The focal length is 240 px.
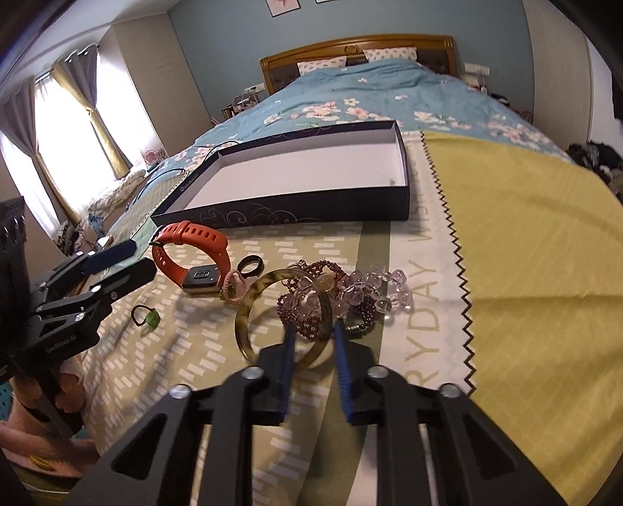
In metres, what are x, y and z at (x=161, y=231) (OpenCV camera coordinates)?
(-0.112, -0.028, 0.151)

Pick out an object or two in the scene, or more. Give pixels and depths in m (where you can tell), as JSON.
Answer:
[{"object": "orange watch", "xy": [187, 249]}, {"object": "pink cord bracelet", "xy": [233, 287]}, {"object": "tortoiseshell bangle", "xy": [243, 323]}, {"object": "small black ring", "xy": [251, 267]}, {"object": "green-stone ring", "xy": [146, 317]}, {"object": "shallow navy box", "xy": [296, 212], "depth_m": 0.200}]

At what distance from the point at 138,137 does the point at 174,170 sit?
1.954m

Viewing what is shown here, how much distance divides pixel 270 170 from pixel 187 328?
0.232 meters

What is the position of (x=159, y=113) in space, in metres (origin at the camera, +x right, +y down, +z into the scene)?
(-1.590, -1.620, 1.698)

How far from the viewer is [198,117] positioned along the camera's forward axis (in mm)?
2200

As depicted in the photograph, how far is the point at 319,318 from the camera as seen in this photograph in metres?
0.132

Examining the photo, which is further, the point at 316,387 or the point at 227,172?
the point at 227,172

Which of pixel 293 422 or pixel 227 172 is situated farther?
pixel 227 172

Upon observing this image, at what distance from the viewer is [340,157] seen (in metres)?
0.282

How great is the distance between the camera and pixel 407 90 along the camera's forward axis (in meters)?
0.907

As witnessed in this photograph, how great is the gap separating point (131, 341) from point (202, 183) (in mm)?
268

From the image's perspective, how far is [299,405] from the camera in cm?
11.1

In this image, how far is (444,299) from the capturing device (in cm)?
12.8

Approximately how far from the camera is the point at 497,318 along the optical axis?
0.108 meters

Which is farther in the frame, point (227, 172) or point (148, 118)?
point (148, 118)

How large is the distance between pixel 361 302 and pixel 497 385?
0.308ft

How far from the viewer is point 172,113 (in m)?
1.850
